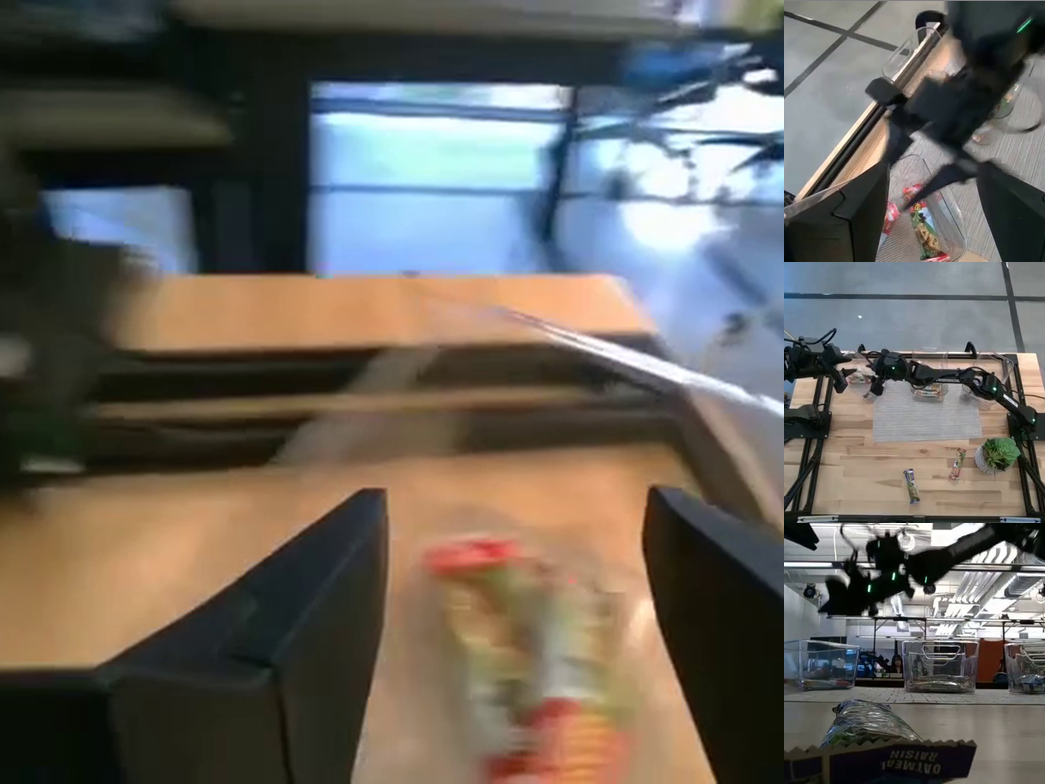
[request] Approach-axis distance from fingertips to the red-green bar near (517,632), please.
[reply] 133 millimeters
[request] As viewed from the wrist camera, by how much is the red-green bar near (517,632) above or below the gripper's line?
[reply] 131 millimeters down
